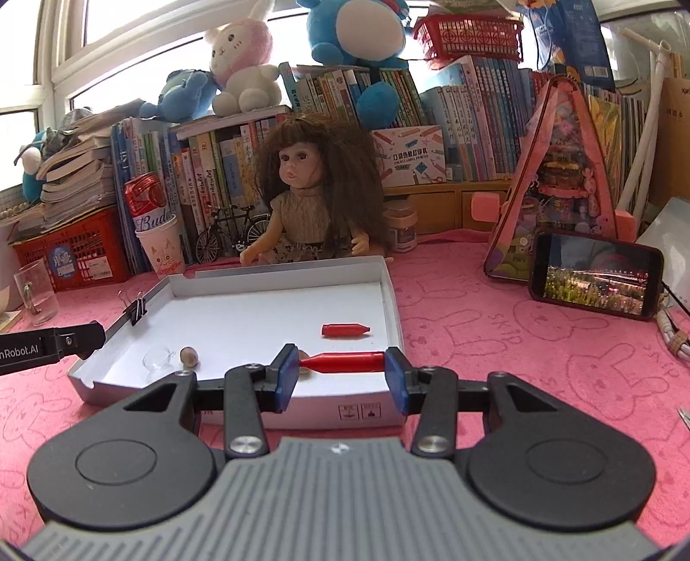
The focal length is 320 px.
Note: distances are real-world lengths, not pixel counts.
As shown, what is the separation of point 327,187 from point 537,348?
322mm

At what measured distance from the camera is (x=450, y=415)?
6.7cm

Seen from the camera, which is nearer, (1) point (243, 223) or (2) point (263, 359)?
(2) point (263, 359)

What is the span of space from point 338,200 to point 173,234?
0.287 m

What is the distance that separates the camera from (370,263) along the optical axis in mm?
391

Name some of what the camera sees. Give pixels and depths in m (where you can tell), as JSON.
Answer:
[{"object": "small brown nut", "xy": [188, 357], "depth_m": 0.267}, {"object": "lit screen", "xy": [594, 281], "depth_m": 0.269}, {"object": "beige dress", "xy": [308, 202], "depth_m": 0.439}, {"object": "clear little dome", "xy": [158, 360]}, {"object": "black binder clip", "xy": [137, 310], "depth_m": 0.331}]

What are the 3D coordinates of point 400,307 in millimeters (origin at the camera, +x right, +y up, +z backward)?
(63, -35, -343)

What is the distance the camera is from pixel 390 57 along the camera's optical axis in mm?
514

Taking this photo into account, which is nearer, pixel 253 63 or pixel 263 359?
pixel 263 359

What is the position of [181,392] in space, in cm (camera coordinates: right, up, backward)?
(-4.3, -3.1, -7.4)

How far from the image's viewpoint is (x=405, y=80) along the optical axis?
1.612 ft

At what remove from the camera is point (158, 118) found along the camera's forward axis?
499mm

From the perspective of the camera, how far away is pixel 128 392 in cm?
20.0

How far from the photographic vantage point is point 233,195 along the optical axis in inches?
21.71

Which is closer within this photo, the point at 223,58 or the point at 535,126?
the point at 535,126

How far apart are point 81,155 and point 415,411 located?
2.210ft

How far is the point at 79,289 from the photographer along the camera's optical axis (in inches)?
20.63

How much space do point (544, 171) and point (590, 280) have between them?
130 mm
